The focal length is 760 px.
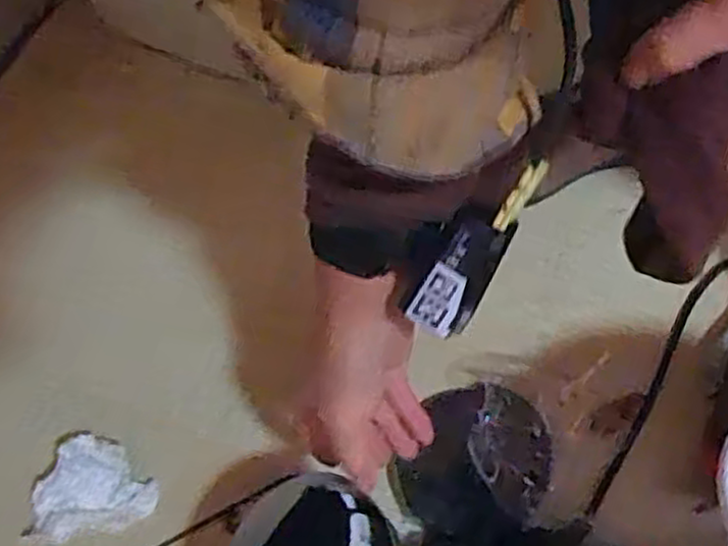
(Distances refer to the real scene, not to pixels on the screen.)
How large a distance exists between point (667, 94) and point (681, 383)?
1.144ft

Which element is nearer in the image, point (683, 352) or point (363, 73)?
point (363, 73)

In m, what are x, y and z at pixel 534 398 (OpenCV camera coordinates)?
(0.137, 0.100, 0.591)

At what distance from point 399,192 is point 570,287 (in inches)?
11.61

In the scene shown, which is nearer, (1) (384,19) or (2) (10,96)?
(1) (384,19)

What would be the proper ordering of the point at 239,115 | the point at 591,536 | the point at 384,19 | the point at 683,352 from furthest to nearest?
1. the point at 239,115
2. the point at 683,352
3. the point at 591,536
4. the point at 384,19

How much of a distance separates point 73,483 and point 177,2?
1.704ft

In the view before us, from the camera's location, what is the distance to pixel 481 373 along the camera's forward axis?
606 mm

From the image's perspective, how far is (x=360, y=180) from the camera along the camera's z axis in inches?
15.25

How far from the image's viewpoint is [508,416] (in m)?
0.55

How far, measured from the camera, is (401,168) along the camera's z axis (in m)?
0.31

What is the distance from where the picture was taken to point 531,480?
53.6cm

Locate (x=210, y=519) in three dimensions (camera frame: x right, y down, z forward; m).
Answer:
(-0.108, 0.181, 0.584)

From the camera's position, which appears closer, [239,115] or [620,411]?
[620,411]

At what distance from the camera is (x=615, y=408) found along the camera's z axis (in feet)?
1.89

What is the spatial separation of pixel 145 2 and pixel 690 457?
69.0cm

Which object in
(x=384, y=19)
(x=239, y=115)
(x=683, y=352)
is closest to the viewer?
(x=384, y=19)

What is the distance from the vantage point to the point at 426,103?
0.966 feet

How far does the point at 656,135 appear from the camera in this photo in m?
0.30

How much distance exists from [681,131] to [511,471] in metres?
0.32

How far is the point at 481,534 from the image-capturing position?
0.52 m

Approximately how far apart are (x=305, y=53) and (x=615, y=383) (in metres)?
0.40

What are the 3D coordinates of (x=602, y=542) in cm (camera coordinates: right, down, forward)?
(17.1, 19.4, 52.3)
